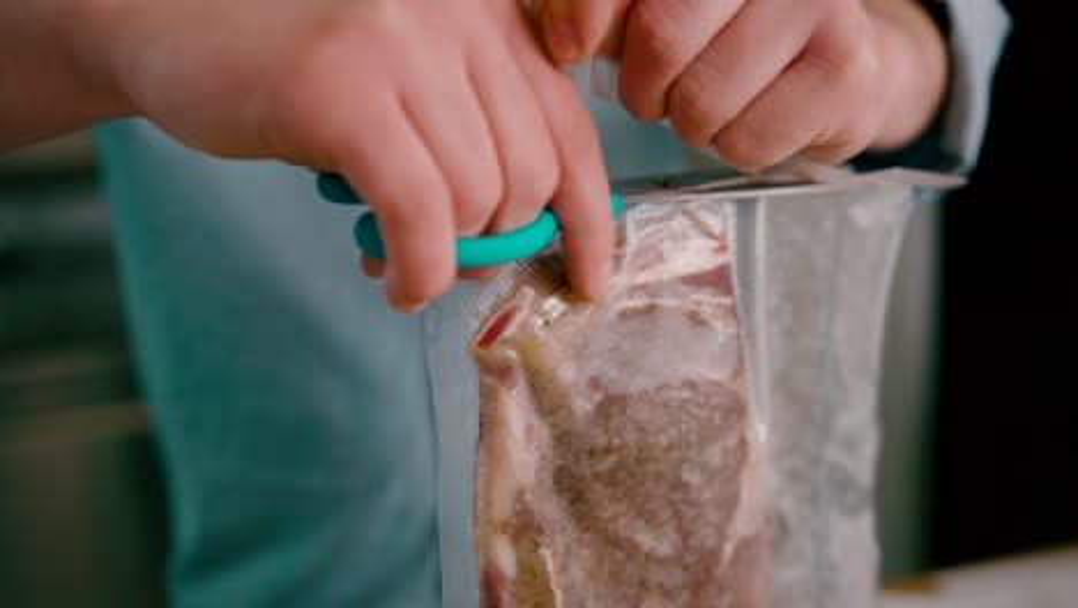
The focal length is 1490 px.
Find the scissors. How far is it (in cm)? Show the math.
Pixel: (464, 245)
Edges: (319, 192), (618, 215)
Apparent size = sqrt((618 - 319)^2 + (215 - 192)^2) = 300 px
Real size ≈ 9.5 cm
Distance = focal length * real size / apparent size = 1490 * 9.5 / 300 = 47.2 cm
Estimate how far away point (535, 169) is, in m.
0.461
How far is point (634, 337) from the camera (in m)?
0.566
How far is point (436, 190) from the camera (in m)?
0.435
